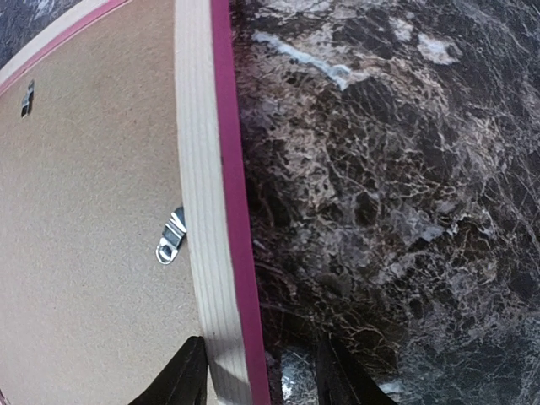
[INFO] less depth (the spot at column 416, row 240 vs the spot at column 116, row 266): the spot at column 416, row 240
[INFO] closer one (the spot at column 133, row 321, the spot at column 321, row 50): the spot at column 321, row 50
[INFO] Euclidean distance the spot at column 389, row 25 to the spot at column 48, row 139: 17.3 centimetres
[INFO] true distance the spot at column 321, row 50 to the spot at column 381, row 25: 2.5 centimetres
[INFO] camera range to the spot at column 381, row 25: 8.5 centimetres
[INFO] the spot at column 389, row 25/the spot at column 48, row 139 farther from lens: the spot at column 48, row 139
